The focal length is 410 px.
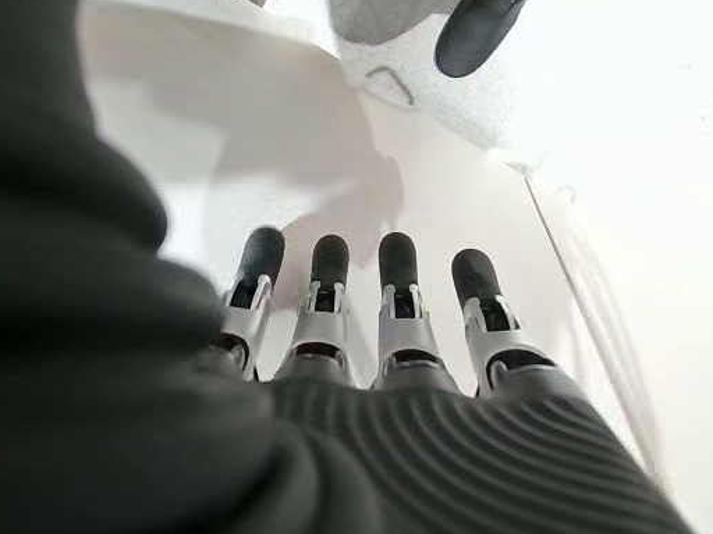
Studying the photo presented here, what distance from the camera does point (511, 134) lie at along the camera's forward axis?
0.53 m

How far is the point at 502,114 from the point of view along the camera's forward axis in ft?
1.73

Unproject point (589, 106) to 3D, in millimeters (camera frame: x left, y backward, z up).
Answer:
(-271, -502, 189)

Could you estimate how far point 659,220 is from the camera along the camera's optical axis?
53.6cm

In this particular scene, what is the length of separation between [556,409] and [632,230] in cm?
56.7

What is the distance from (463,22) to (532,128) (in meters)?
0.15

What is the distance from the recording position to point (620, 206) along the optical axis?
54.0 centimetres

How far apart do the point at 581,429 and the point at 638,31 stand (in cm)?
55.1

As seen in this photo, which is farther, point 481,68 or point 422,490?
point 481,68

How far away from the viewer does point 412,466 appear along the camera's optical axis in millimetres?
64

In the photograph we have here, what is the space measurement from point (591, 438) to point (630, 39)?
1.803ft

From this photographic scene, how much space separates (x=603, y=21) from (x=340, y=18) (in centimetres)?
29.7

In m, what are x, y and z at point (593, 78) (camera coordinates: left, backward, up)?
(-0.270, -0.490, 0.216)

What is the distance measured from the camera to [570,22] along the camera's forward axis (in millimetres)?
473

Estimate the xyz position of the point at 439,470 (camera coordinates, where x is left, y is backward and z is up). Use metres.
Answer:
(-0.012, -0.063, -0.030)

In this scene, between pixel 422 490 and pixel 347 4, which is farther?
pixel 347 4

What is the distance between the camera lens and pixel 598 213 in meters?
0.55

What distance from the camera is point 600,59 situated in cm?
48.1

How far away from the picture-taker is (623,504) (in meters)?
0.06
